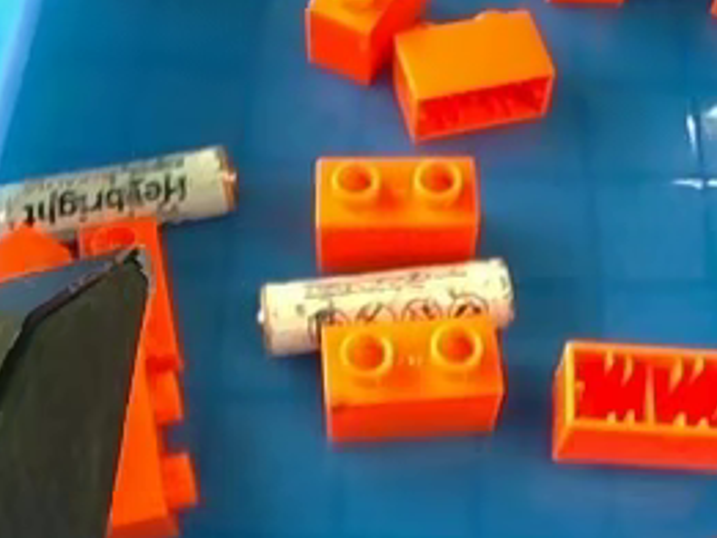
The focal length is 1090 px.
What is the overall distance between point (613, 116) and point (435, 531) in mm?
101

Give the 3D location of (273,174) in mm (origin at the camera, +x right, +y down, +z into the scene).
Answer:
(-18, -20, 229)

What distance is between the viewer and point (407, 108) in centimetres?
23.0

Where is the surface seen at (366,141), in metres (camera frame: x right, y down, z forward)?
(0.002, -0.027, 0.233)

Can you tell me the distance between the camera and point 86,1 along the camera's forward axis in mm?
251

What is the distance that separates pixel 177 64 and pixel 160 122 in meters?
0.016

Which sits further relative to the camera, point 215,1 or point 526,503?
point 215,1

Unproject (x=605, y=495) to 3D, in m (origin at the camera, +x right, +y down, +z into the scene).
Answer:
(0.044, 0.041, 0.195)

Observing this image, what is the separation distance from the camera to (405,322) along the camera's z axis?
18.9 cm

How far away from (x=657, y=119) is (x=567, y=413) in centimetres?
8.6

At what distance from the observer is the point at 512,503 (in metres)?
0.194

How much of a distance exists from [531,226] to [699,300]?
37 millimetres

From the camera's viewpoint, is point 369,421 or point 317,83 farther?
point 317,83

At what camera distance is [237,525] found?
19.2cm

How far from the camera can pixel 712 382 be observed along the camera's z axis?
186mm

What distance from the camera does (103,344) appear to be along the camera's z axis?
3.55 inches

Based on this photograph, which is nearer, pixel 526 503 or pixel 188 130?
pixel 526 503

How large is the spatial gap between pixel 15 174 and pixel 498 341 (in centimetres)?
10.4

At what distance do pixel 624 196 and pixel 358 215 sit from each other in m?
0.061

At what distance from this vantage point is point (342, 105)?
238 millimetres

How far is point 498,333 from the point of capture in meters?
0.211
